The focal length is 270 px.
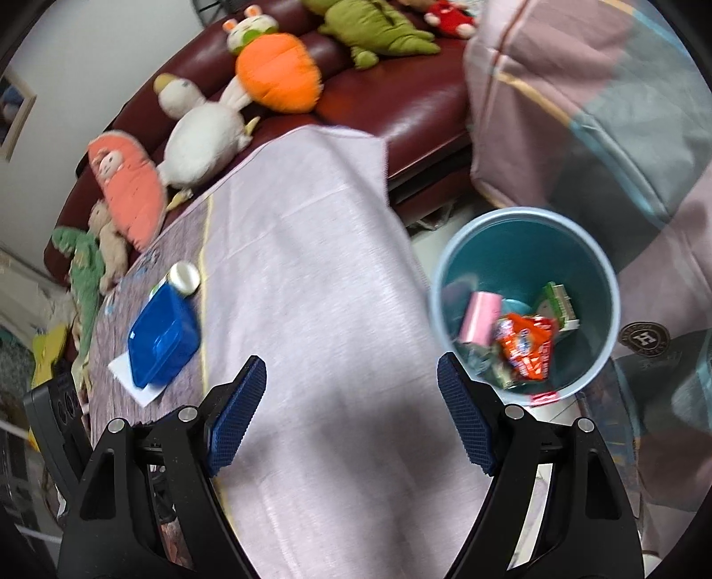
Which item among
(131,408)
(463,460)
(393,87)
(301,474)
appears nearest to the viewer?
(463,460)

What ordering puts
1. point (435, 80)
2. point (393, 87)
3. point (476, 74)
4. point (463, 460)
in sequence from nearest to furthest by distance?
1. point (463, 460)
2. point (476, 74)
3. point (435, 80)
4. point (393, 87)

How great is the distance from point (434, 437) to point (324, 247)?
0.725 ft

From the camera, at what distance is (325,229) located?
314 millimetres

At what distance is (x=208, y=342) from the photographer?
1.075 feet

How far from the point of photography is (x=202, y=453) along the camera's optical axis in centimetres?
5.9

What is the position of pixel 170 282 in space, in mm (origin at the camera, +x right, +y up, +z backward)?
(-274, 7, -346)

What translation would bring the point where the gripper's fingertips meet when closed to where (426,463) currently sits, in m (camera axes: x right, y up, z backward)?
(0.057, -0.101, -0.046)

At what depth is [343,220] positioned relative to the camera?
31.1 centimetres

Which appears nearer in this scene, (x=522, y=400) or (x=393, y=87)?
(x=522, y=400)

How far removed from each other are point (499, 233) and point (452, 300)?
0.373ft

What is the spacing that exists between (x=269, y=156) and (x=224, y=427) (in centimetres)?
48.8

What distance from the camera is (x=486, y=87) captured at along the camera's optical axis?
27.3cm

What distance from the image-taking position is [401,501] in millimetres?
167

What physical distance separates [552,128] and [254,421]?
1.571 ft

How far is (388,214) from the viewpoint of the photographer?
1.305ft

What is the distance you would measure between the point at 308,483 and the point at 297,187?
1.211 ft

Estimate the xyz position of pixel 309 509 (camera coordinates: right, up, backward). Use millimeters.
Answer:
(-39, -203, -187)

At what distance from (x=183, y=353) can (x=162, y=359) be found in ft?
0.117

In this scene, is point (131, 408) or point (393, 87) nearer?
point (131, 408)

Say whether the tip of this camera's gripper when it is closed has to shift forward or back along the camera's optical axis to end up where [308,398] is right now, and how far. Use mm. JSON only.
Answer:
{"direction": "forward", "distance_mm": 107}

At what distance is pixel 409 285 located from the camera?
27.2 cm

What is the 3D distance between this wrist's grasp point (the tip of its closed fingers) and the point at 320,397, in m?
0.124

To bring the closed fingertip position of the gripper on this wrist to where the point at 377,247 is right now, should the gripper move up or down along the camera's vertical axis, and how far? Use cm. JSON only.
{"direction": "up", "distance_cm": 7.7}

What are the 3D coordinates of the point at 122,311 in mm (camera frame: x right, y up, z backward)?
(-595, -63, -522)

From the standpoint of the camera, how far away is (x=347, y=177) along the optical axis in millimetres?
357

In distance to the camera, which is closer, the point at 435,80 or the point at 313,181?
the point at 313,181
